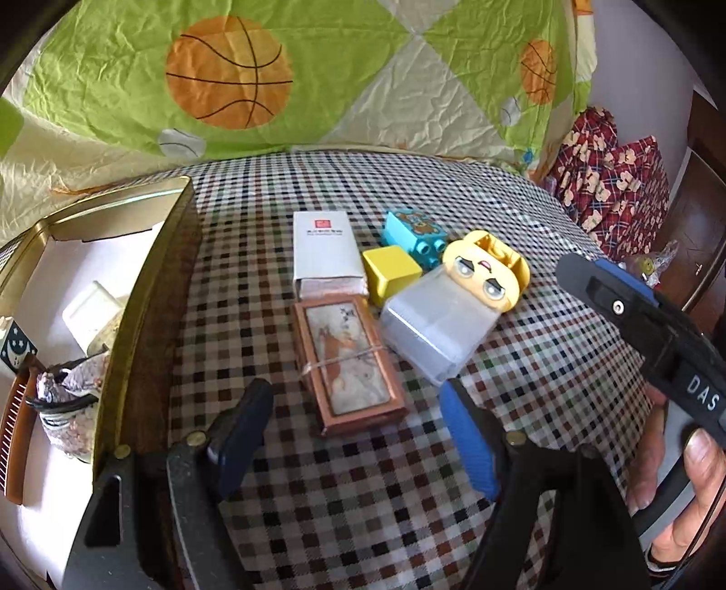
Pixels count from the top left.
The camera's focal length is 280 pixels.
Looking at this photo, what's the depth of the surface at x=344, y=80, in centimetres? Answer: Roughly 26.6 cm
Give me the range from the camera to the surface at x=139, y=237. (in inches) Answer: Roughly 7.2 in
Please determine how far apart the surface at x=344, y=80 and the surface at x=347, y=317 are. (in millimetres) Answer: Roughly 323 mm
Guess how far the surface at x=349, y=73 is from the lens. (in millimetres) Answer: Roughly 260 mm
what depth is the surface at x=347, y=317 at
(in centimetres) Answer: Roughly 14.4 cm
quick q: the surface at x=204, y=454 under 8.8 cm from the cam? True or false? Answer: True
